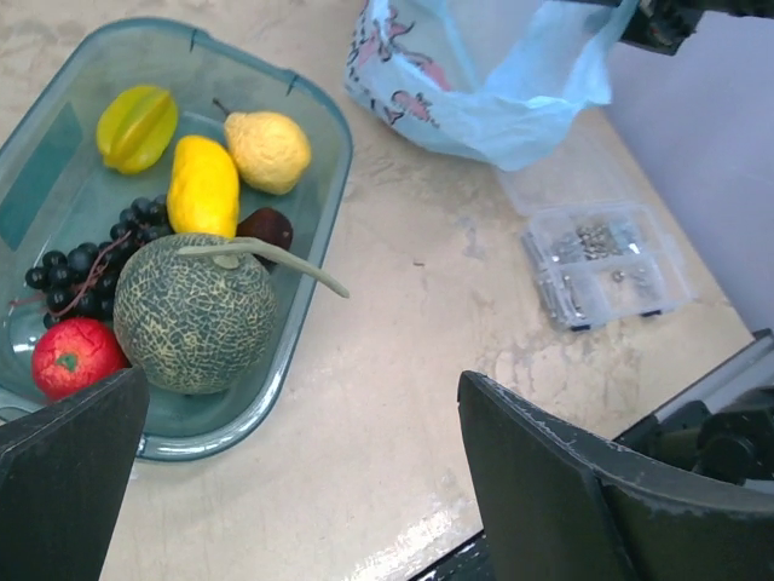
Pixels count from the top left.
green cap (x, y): No green cap in this image
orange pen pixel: Not visible
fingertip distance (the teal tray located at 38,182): 36.4 centimetres
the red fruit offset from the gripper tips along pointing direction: 12.5 centimetres
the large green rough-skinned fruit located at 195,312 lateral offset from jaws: Left 7.9 centimetres
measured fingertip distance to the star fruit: 38.7 centimetres
